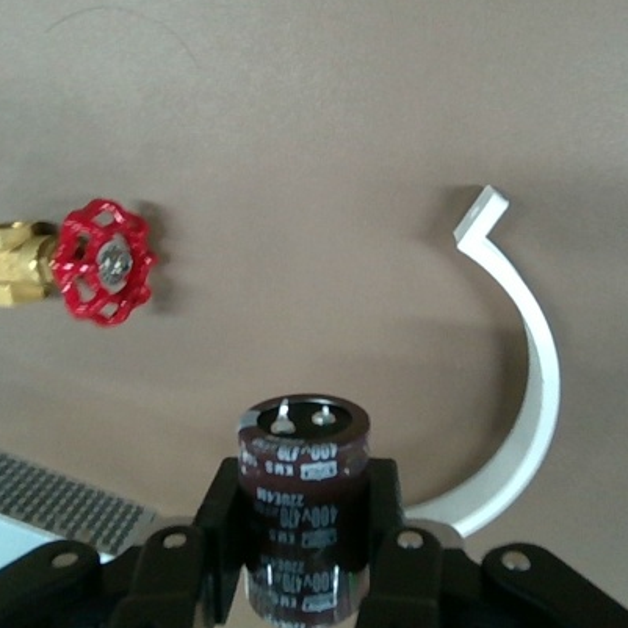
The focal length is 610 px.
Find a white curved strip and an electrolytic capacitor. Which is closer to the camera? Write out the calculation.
White curved strip: pixel (545, 373), depth ≈ 25.2 cm
Electrolytic capacitor: pixel (303, 506), depth ≈ 12.4 cm
Compare the depths: 12.4 < 25.2
Closer: electrolytic capacitor
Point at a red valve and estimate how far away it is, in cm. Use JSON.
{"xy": [104, 262], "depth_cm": 23.8}
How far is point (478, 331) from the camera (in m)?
0.274
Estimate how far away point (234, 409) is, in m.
0.291
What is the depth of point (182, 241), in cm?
27.2
